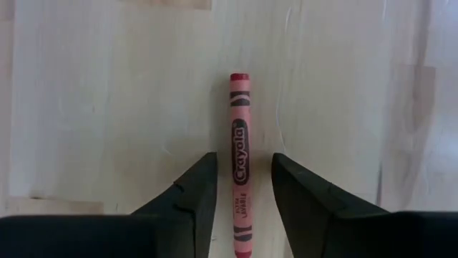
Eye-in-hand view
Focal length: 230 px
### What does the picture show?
A reddish-pink Crayola crayon lies on a pale wooden-looking surface between the two dark fingers of your gripper.

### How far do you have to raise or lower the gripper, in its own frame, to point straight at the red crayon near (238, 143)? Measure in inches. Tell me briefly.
0.6 inches up in the wrist view.

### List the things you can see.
A Crayola crayon, two black gripper fingers and a light wood-like surface.

